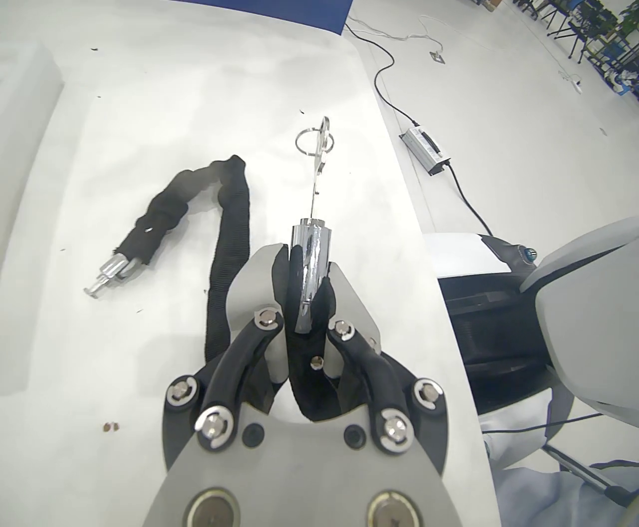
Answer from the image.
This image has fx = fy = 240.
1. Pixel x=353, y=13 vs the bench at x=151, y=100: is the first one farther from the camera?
yes
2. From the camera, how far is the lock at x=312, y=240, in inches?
4.2 in
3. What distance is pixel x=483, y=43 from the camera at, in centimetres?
226.4 cm
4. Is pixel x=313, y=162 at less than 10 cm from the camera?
no
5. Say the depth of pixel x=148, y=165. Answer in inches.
8.4 in
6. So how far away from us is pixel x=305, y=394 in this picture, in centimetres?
11.4 cm
